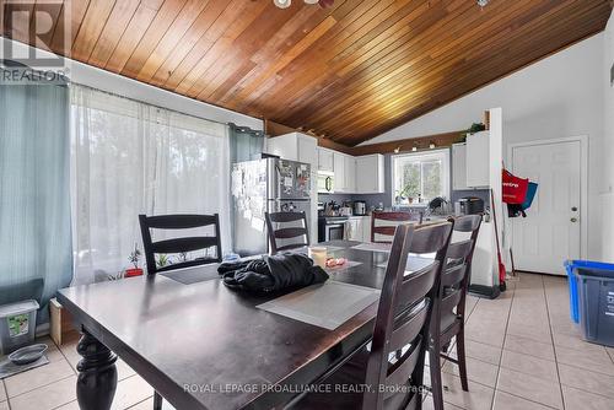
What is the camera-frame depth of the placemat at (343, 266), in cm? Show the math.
Edges: (327, 272), (359, 262)
True size across the view ≈ 17.1 cm
Size in the image = √((359 − 327)² + (272 − 262)²) = 34 px
Focal length ≈ 270 px
Depth = focal length × true size / size in the image = 270 × 17.1 / 34 = 135.8 cm
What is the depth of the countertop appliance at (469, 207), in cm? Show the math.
Edges: (458, 205), (484, 205)
True size across the view ≈ 32.6 cm
Size in the image = 484 − 458 = 26 px
Depth = focal length × true size / size in the image = 270 × 32.6 / 26 = 338.5 cm
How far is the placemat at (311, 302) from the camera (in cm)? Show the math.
Edges: (256, 306), (380, 290)
True size across the view ≈ 41.0 cm
Size in the image = √((380 − 256)² + (306 − 290)²) = 125 px
Depth = focal length × true size / size in the image = 270 × 41.0 / 125 = 88.6 cm
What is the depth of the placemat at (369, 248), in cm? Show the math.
Edges: (351, 247), (390, 249)
True size across the view ≈ 28.2 cm
Size in the image = √((390 − 351)² + (249 − 247)²) = 39 px
Depth = focal length × true size / size in the image = 270 × 28.2 / 39 = 195.2 cm
